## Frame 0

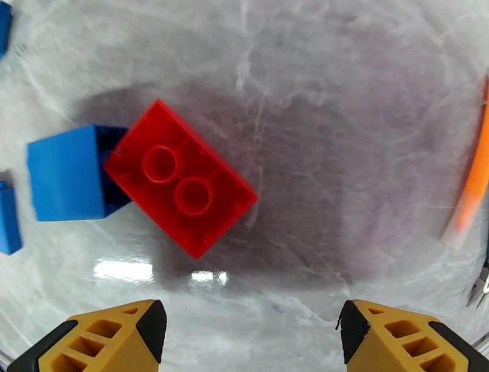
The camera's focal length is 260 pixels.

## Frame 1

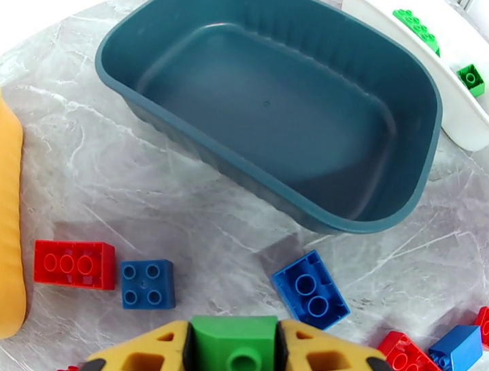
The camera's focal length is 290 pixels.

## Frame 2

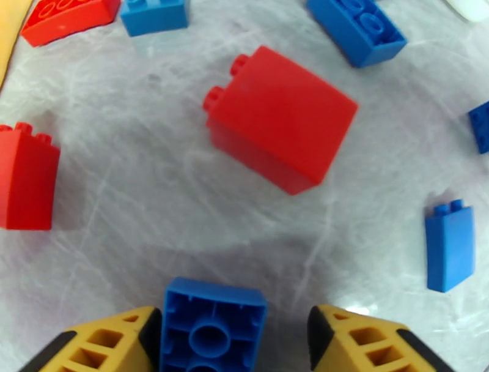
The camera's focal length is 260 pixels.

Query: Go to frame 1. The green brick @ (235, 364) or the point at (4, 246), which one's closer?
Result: the green brick @ (235, 364)
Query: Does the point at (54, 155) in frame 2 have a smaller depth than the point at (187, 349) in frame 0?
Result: yes
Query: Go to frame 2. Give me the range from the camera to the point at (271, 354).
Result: ~9.2cm
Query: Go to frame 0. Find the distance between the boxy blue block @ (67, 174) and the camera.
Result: ~7.2cm
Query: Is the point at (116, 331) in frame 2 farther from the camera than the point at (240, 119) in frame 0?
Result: no
